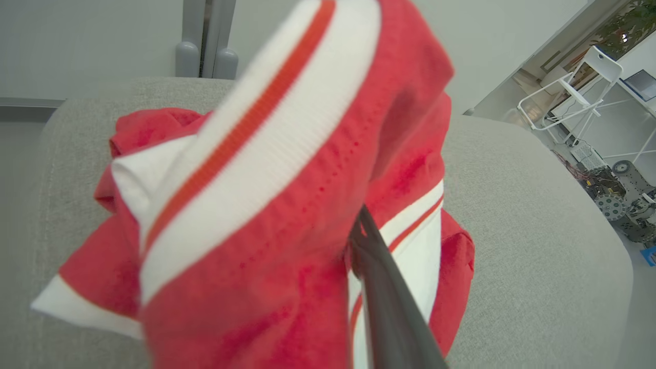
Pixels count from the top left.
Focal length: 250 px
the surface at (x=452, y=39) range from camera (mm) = 665
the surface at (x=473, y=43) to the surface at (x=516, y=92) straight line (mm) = 2588
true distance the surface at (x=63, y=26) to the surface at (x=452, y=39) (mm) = 819
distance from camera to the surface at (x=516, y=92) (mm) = 2639
